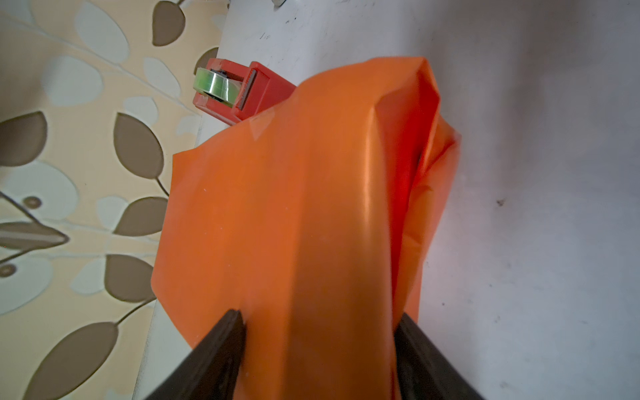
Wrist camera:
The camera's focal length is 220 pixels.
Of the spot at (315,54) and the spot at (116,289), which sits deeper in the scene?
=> spot at (116,289)
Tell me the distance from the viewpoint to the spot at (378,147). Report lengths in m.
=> 0.072
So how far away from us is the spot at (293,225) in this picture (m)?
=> 0.088
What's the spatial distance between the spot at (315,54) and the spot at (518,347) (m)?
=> 0.274
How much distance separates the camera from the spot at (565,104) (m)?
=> 0.103
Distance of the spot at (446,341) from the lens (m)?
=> 0.112
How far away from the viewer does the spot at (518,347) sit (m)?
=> 0.095
